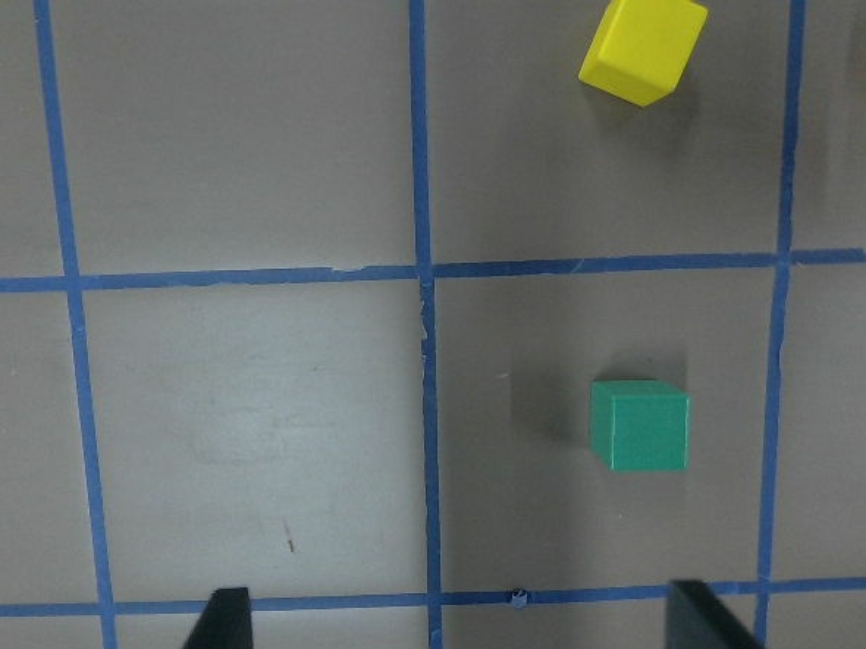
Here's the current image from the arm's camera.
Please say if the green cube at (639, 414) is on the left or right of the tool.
Right.
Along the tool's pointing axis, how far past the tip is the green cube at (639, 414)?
26.7 centimeters.
